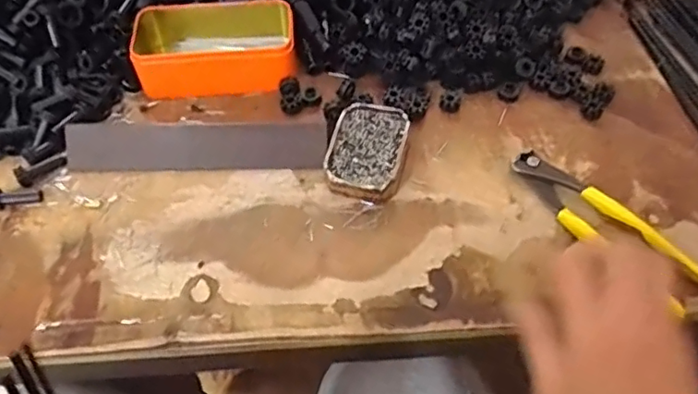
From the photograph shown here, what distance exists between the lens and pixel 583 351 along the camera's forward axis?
31.2 centimetres

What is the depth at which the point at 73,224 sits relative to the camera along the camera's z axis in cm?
45.8

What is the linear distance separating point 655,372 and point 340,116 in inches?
11.96

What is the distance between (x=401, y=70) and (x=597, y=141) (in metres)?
0.184

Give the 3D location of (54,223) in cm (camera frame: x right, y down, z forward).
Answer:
(-23.3, 2.1, 45.8)

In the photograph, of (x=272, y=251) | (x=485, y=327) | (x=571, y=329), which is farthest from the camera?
(x=272, y=251)

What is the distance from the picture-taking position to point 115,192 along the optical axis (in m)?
0.475

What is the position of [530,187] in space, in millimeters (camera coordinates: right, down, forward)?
(148, -8, 471)

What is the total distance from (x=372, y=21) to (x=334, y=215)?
0.654 feet

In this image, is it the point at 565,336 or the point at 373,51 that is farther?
the point at 373,51

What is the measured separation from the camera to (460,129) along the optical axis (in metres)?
0.509

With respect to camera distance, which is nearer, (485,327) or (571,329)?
(571,329)

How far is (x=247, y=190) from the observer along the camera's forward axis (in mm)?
479

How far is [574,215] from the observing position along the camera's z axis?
442 millimetres

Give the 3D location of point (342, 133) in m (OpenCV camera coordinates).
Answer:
(-0.005, -0.054, 0.490)

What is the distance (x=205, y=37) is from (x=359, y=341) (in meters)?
0.342

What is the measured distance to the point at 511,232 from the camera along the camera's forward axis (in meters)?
0.449

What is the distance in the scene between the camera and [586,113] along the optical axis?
509 millimetres

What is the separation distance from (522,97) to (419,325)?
242 millimetres

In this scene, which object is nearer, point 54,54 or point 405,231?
point 405,231

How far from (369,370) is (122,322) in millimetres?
186

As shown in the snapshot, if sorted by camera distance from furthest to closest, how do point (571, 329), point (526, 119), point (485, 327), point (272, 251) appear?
point (526, 119) > point (272, 251) > point (485, 327) > point (571, 329)

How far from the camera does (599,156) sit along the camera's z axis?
1.603 ft
